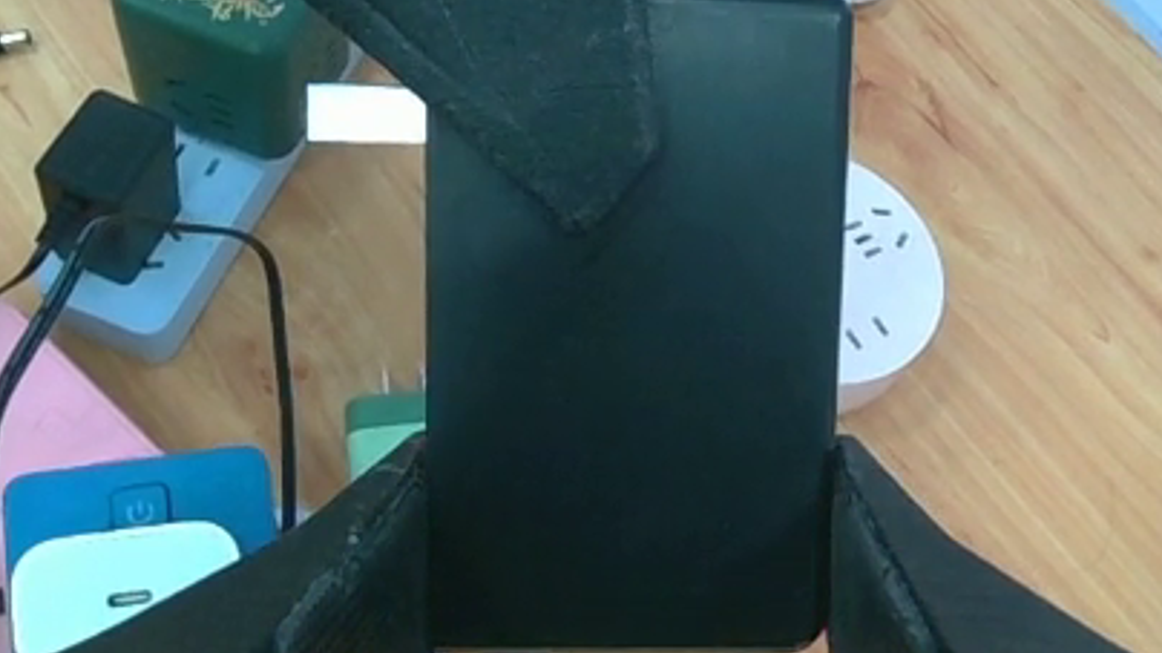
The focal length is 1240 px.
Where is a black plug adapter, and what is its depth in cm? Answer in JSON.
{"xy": [107, 168], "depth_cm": 35.1}
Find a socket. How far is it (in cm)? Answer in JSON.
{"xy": [133, 317], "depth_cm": 38.3}
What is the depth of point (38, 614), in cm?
24.0
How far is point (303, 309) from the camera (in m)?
0.427
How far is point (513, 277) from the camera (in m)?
0.129
